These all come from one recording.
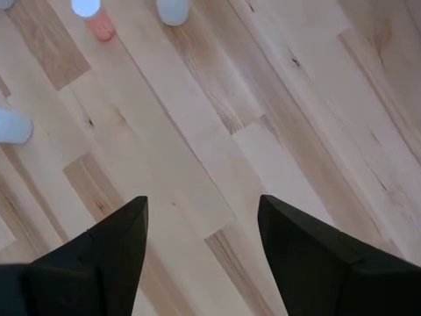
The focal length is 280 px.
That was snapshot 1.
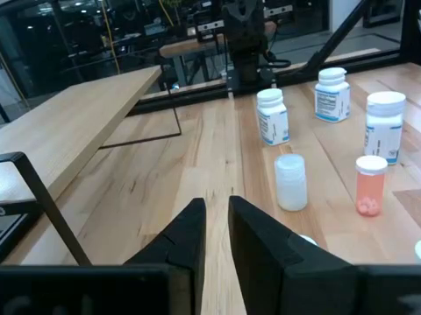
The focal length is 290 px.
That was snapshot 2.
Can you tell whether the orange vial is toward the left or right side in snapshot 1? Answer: left
